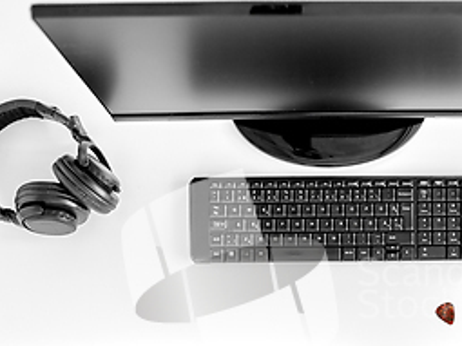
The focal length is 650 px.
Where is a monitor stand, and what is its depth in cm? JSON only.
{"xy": [328, 138], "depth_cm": 79.9}
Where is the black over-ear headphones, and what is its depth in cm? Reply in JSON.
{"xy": [44, 194], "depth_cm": 72.3}
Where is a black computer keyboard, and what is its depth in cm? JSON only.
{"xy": [336, 220], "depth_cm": 80.5}
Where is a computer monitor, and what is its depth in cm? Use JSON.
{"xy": [337, 62], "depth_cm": 61.6}
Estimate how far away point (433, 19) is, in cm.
55.0
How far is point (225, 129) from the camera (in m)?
0.83
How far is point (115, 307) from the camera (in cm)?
80.7
